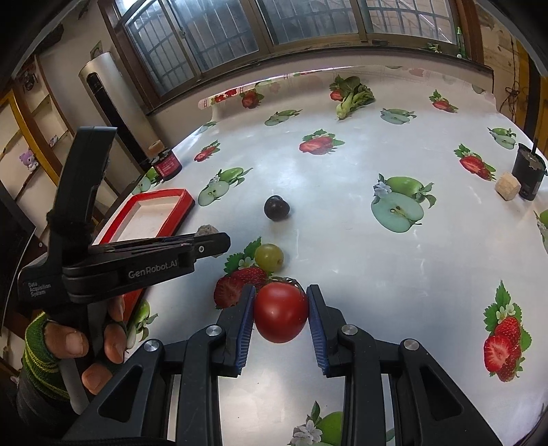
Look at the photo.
Hey, which is nearer the camera, pixel <166, 103> or pixel <375, 315>?
Pixel <375, 315>.

is the camera less than 20 inches away from pixel <442, 120>
Yes.

What's the depth of pixel <272, 304> in this frame?
Roughly 4.1 inches.

Is it more than 7.7 inches from the camera to pixel <290, 112>?
Yes.

Pixel <234, 62> and pixel <375, 315>: distance?
Roughly 67.4 inches.

